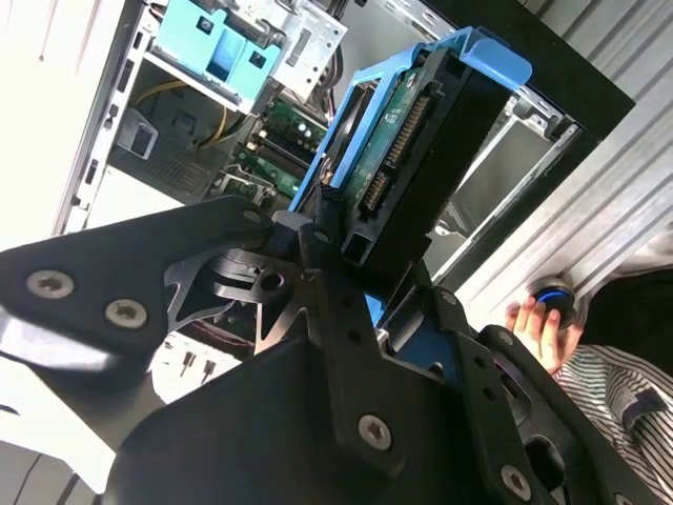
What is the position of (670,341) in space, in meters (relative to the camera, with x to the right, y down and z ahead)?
(0.643, 0.174, 0.789)

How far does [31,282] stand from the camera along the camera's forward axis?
6.5 cm

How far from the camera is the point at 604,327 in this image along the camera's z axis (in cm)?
88.0

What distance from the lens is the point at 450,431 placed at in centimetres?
7.8

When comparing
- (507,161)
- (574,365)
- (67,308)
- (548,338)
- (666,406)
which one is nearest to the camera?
(67,308)

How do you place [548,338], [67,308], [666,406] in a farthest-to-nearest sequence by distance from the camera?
[666,406], [548,338], [67,308]

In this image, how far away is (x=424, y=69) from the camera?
0.128 meters

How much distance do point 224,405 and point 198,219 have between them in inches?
1.88

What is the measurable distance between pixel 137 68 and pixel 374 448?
0.342 m

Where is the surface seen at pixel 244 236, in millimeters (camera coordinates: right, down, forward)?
(-22, -4, 103)

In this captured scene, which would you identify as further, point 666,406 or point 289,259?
point 666,406

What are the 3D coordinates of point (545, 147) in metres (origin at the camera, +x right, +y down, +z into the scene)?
(0.183, -0.089, 0.359)

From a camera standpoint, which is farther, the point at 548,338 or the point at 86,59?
the point at 548,338

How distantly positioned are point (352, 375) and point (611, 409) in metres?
1.000

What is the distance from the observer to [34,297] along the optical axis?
0.209 feet

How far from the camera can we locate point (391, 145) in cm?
12.8

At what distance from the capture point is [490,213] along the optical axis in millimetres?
377

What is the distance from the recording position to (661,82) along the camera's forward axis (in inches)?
18.58

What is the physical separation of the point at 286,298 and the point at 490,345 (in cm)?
5.8

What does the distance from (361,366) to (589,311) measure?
100.5 centimetres

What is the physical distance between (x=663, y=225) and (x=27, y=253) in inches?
27.83

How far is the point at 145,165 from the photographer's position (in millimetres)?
396

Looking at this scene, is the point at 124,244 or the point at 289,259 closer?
the point at 124,244
